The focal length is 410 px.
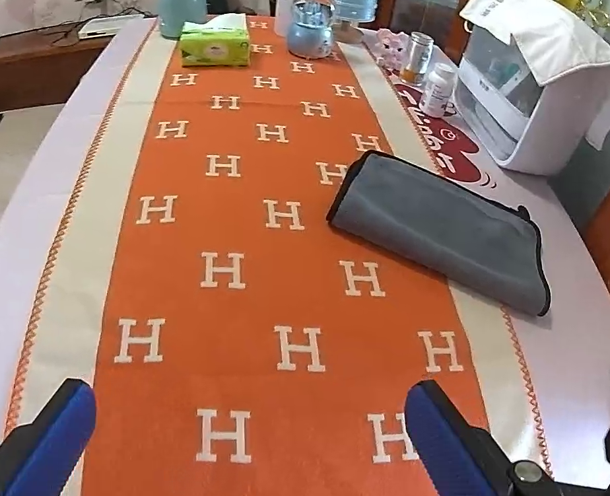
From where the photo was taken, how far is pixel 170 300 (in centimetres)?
38.1

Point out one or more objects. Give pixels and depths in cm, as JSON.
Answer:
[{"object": "orange runner", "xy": [248, 288], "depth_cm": 40.8}]

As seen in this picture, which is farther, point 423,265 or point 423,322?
point 423,265

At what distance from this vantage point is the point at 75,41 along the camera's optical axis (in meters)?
1.666

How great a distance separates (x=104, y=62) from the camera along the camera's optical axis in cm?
71.4

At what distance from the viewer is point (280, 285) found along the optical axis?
41.6 centimetres

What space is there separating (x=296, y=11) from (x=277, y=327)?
68.9cm

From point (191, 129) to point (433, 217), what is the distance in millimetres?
366

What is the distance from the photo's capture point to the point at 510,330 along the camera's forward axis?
16.92 inches

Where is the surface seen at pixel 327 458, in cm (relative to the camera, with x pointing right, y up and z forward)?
(2.3, -17.4, 30.8)

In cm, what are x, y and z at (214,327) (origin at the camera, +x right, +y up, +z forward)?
(-8.5, -7.5, 37.2)

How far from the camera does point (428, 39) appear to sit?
74.0cm

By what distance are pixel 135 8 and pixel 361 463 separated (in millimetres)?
2451

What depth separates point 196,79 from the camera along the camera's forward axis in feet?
2.242

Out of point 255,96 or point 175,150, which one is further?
point 255,96

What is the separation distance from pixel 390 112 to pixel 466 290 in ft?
1.265

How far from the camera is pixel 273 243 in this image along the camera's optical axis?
451 millimetres

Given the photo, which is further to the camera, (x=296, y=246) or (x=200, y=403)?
(x=296, y=246)
